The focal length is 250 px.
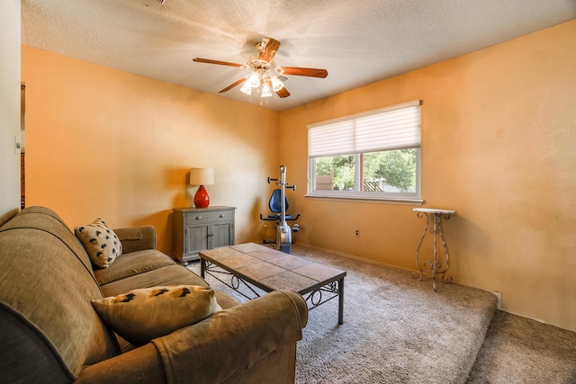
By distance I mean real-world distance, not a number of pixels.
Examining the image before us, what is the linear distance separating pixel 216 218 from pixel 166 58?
2074 mm

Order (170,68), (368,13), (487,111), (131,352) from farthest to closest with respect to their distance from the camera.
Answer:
1. (170,68)
2. (487,111)
3. (368,13)
4. (131,352)

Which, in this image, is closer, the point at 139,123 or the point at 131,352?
the point at 131,352

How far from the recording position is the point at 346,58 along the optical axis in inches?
109

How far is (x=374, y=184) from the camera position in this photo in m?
3.51

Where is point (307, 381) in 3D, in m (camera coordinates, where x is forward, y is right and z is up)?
(1.41, 0.11, -1.08)

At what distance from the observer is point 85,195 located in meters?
2.94

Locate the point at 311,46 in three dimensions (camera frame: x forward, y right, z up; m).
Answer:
(2.52, 0.24, 1.48)

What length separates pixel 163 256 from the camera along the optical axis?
2178 mm

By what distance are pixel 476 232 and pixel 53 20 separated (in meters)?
4.42

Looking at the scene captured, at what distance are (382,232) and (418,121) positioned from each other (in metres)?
1.46

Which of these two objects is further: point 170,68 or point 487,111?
point 170,68

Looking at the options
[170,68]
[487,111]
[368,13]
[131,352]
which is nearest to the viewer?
[131,352]

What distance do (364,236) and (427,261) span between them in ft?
2.80

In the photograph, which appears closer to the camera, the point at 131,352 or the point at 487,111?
the point at 131,352

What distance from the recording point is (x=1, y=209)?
4.21 feet

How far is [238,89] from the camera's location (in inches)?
148

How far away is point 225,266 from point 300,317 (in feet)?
4.03

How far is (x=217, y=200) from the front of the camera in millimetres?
4023

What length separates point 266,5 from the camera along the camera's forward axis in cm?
196

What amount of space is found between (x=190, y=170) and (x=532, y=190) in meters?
3.94

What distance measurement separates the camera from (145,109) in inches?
131

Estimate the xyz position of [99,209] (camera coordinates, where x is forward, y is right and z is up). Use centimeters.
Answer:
(301, -229, -21)
